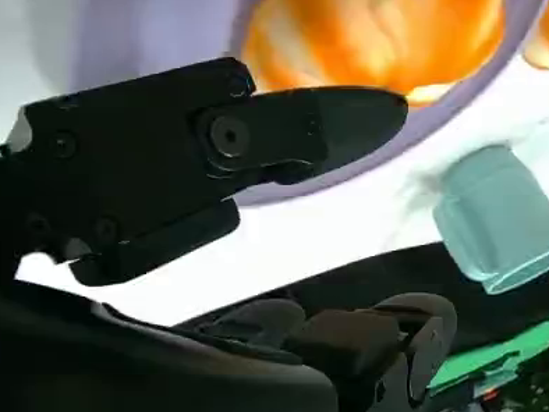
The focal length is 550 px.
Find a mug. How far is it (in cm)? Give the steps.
Position in the image: (505, 219)
Edges: (455, 163), (535, 277)
Span in the image = √((535 - 455)² + (277 - 163)²) = 139 px
Real span ≈ 10.8 cm
Depth = focal length · real span / span in the image = 550 · 10.8 / 139 = 42.7 cm
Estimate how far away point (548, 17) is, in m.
0.266
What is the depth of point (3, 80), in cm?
18.5
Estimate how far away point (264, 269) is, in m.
0.468
